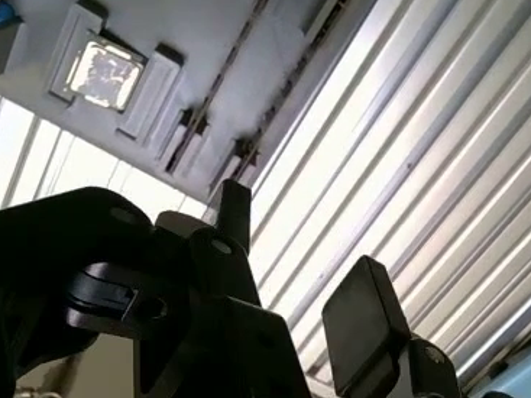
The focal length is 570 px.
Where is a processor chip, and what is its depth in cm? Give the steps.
Pixel: (104, 71)
Edges: (75, 59), (133, 88)
Size in pixels = √((133 − 75)² + (88 − 59)²) = 65 px
Actual size ≈ 3.4 cm
Depth = focal length × actual size ÷ size in pixels = 570 × 3.4 ÷ 65 = 29.8 cm
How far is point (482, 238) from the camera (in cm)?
39.3
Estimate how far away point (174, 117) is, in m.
0.340
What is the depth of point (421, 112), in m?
0.346
